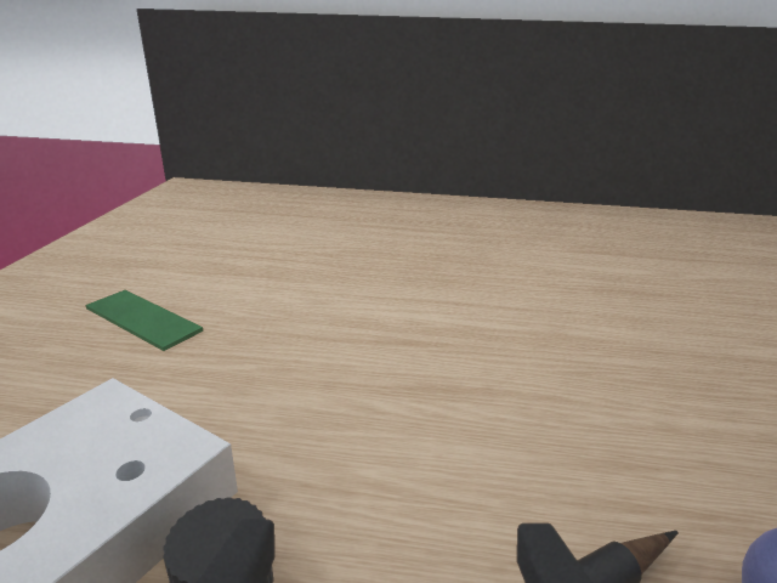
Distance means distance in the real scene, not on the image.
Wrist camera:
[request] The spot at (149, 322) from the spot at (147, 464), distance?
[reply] 16.8 centimeters
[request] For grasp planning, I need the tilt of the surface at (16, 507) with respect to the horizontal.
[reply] 90°
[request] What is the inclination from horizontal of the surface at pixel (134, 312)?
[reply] 0°
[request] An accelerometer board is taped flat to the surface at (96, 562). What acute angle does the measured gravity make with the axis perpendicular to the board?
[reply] 90°
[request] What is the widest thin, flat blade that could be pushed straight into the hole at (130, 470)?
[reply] 1.1 centimeters
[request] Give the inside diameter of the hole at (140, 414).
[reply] 0.9 centimeters
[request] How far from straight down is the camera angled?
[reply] 63°
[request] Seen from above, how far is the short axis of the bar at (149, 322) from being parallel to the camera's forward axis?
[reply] 34°
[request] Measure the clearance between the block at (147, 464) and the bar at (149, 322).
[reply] 6.6 centimeters
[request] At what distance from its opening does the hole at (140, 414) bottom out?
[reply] 0.4 centimeters
